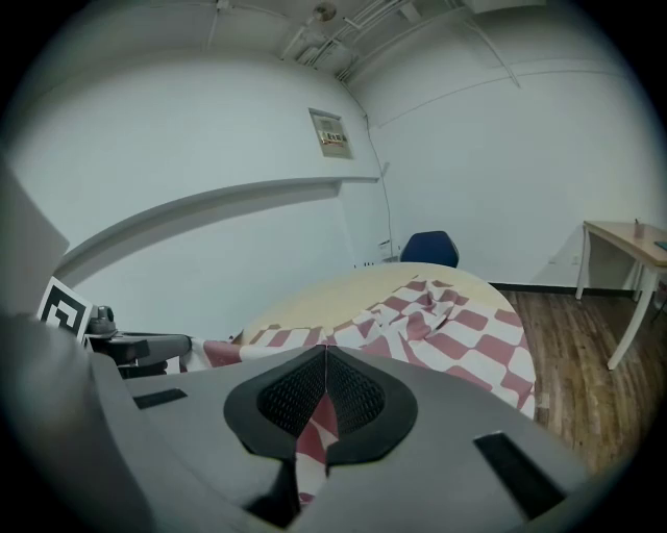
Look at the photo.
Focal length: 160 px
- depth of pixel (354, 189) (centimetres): 149.7
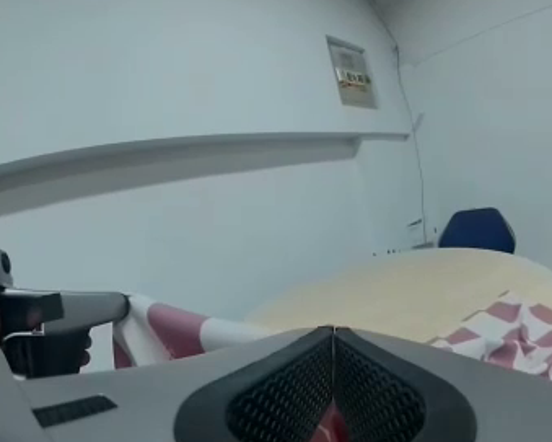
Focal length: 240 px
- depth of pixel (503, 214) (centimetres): 135.9
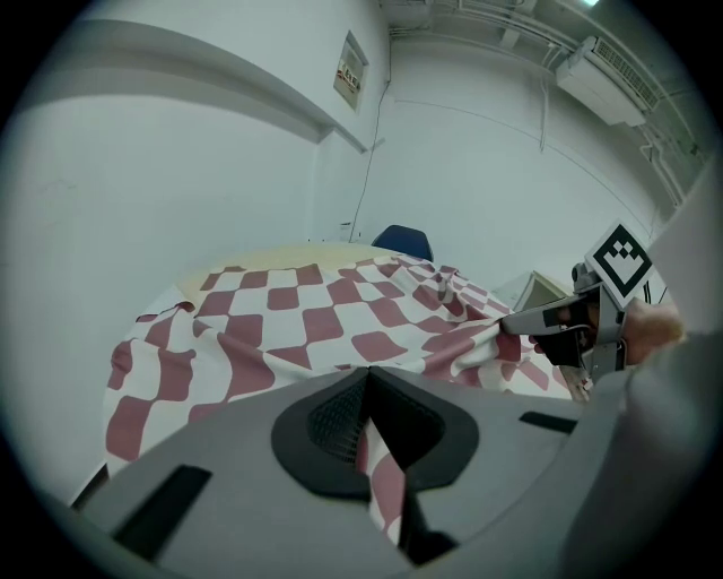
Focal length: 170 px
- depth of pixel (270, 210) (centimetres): 85.0
